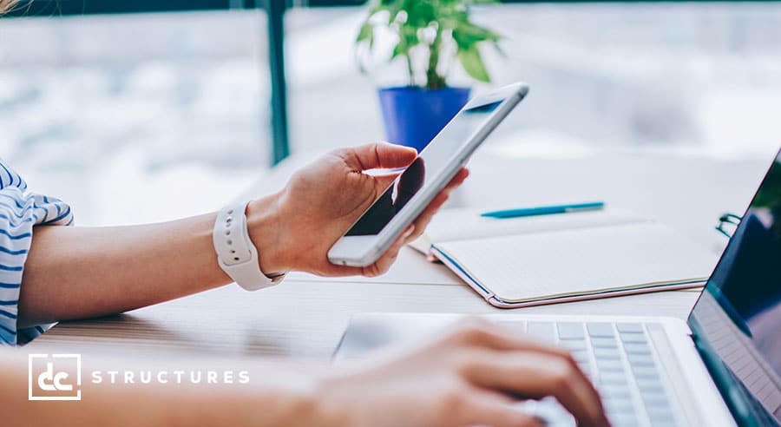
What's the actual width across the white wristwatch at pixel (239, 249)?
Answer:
Maybe 2.7 centimeters.
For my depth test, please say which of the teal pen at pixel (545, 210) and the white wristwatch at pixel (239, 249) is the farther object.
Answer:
My answer is the teal pen.
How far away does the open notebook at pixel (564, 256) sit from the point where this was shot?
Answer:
It's 74.9 centimeters away.
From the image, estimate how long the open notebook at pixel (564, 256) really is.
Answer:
Approximately 23.1 centimeters.
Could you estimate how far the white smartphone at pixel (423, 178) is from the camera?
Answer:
About 63.0 centimeters from the camera.
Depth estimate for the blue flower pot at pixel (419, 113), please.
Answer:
The camera is 100.5 centimeters from the blue flower pot at pixel (419, 113).
